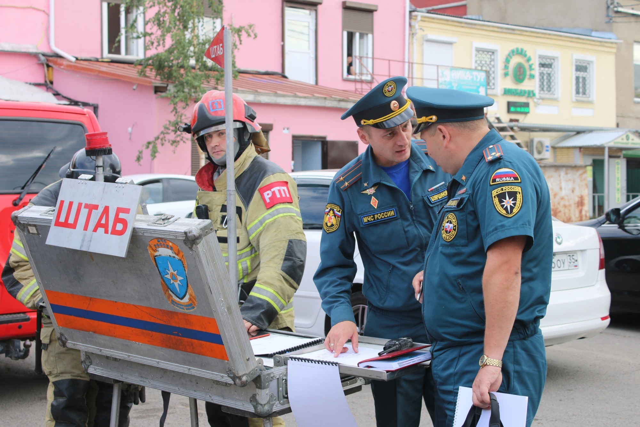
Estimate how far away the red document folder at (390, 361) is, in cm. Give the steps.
Edges: (359, 366), (430, 352)
True size ≈ 25.6 cm
Size in pixels = √((430 - 359)² + (366 - 352)²) = 72 px
Focal length ≈ 650 px
Depth = focal length · true size / size in pixels = 650 · 25.6 / 72 = 231.1 cm
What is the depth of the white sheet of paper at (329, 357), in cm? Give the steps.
Edges: (291, 356), (381, 348)
True size ≈ 33.4 cm
Size in pixels = √((381 - 291)² + (356 - 348)²) = 90 px
Depth = focal length · true size / size in pixels = 650 · 33.4 / 90 = 241.2 cm
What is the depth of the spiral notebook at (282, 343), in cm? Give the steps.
Edges: (254, 352), (322, 338)
True size ≈ 28.2 cm
Size in pixels = √((322 - 254)² + (352 - 338)²) = 69 px
Depth = focal length · true size / size in pixels = 650 · 28.2 / 69 = 265.7 cm
